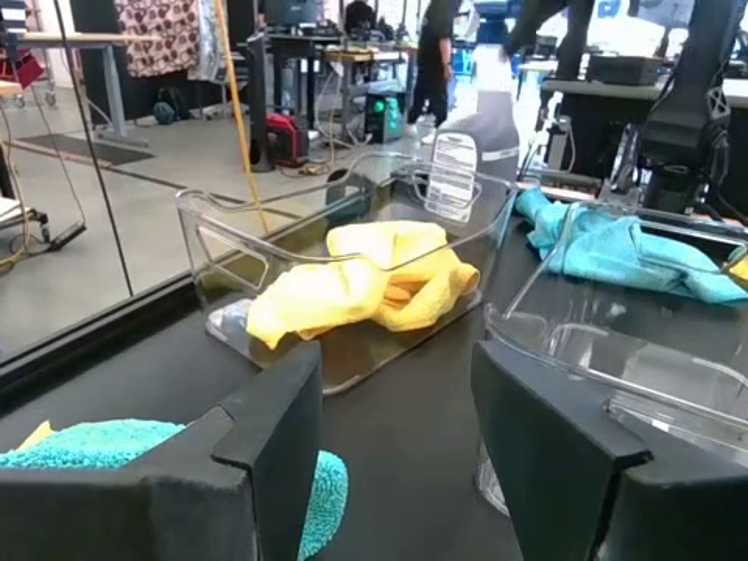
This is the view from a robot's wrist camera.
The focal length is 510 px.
how far ahead along the gripper direction is the yellow cloth near (396, 285)
[cm] Answer in JSON. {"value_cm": 27.8}
